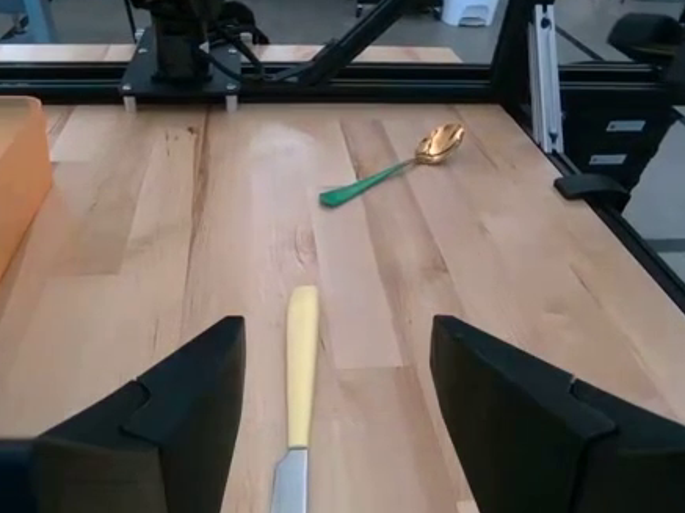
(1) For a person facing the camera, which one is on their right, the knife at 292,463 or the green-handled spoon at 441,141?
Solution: the knife
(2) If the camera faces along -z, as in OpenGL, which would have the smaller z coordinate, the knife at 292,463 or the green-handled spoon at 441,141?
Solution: the green-handled spoon
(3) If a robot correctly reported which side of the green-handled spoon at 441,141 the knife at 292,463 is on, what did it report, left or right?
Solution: left
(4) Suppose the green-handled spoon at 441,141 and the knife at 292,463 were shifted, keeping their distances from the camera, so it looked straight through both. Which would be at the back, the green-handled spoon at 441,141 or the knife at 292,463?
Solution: the green-handled spoon
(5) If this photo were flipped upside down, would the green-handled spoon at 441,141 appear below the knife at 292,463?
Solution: yes
